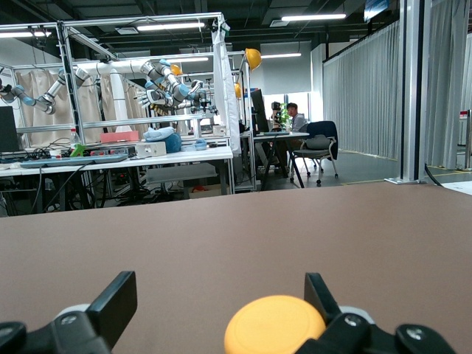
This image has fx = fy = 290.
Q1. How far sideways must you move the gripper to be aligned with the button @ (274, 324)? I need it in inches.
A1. Right: 1.0 inches.

